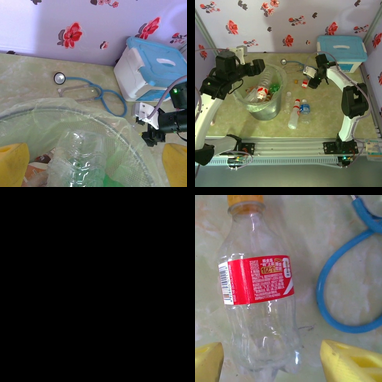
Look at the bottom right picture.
Does the TCP fall short of the blue stethoscope seen at (321,289) after 20 cm along its heading? True or false?
false
Which direction and how far sideways to align the fingertips with the blue stethoscope seen at (321,289)?
right 6 cm
Is the red-labelled bottle seen at (256,296) on the left or right of the gripper as seen in the photo?
left
wrist view, how much up or down to line the jaws with the red-labelled bottle seen at (256,296)?
up 2 cm
